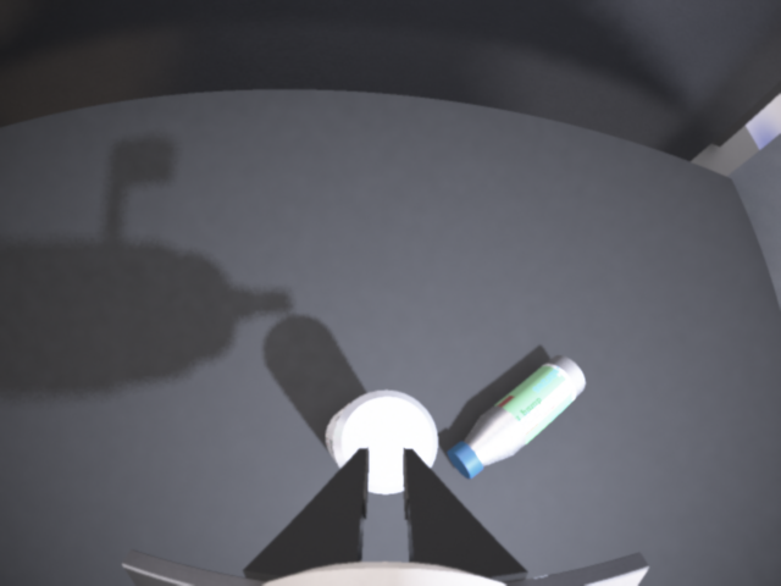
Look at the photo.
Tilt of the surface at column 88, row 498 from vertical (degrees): 90
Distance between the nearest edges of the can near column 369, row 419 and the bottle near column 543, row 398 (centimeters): 4.5
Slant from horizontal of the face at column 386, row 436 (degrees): 0
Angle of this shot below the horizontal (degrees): 67
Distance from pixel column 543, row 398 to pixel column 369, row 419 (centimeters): 18.3
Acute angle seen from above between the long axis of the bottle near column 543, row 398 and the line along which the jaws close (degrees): 33
